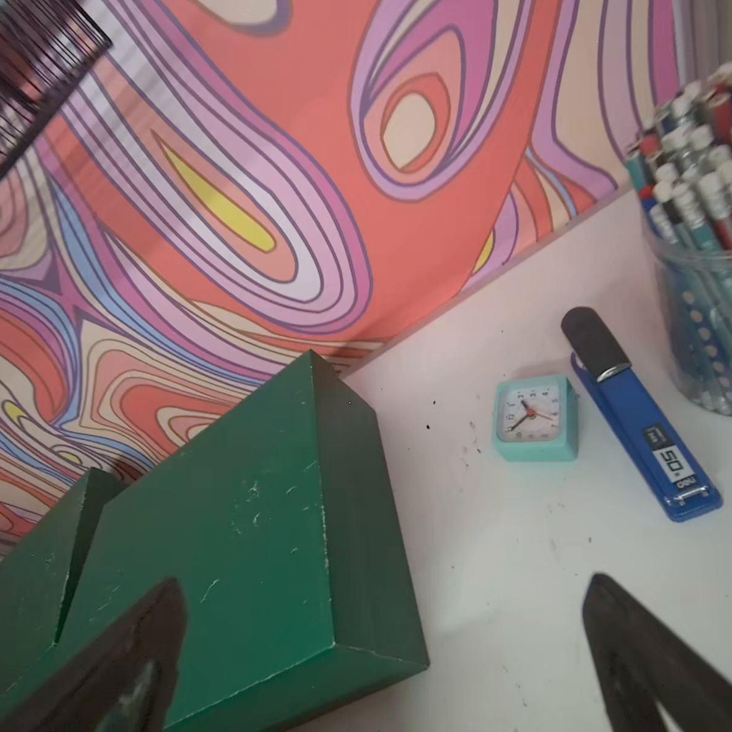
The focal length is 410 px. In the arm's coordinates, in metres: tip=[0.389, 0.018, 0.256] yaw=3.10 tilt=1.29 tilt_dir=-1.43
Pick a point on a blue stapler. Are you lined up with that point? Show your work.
Blue stapler: at (685, 491)
Spot straight below the gripper: (614, 721)
Gap right in the image ≈ 0.083 m
Gap up in the image ≈ 0.097 m
Image right, in the arm's axes = (cos(yaw), sin(yaw)) = (cos(3.10), sin(3.10)) = (-0.999, 0.042)
Image up, in the arm's axes = (-sin(yaw), cos(yaw)) = (-0.042, -0.999)
Move = gap right · image right + gap up · image up = 0.083 · (-0.999, 0.042) + 0.097 · (-0.042, -0.999) = (-0.087, -0.093) m
Goal = tip + move = (0.389, 0.018) + (-0.087, -0.093) = (0.302, -0.075) m
Distance to move = √((-0.087)² + (-0.093)²) = 0.127 m
Lined up (within 0.02 m)? 0.127 ≥ 0.02, so no
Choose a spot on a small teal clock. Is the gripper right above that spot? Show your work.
Small teal clock: at (535, 420)
Spot straight below the gripper: (614, 721)
Gap right in the image ≈ 0.009 m (measured in the arm's xy plane; from this camera angle, the point appears left of the landing spot)
Gap up in the image ≈ 0.177 m
Image right, in the arm's axes = (cos(yaw), sin(yaw)) = (cos(3.10), sin(3.10)) = (-0.999, 0.042)
Image up, in the arm's axes = (-sin(yaw), cos(yaw)) = (-0.042, -0.999)
Move = gap right · image right + gap up · image up = 0.009 · (-0.999, 0.042) + 0.177 · (-0.042, -0.999) = (-0.016, -0.176) m
Goal = tip + move = (0.389, 0.018) + (-0.016, -0.176) = (0.373, -0.158) m
Distance to move = √((-0.016)² + (-0.176)²) = 0.177 m
Lined up (within 0.02 m)? 0.177 ≥ 0.02, so no
